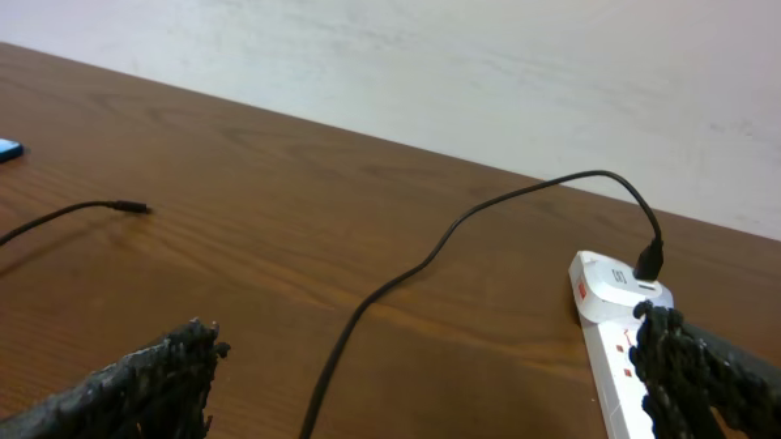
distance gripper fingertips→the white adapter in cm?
27.8 cm
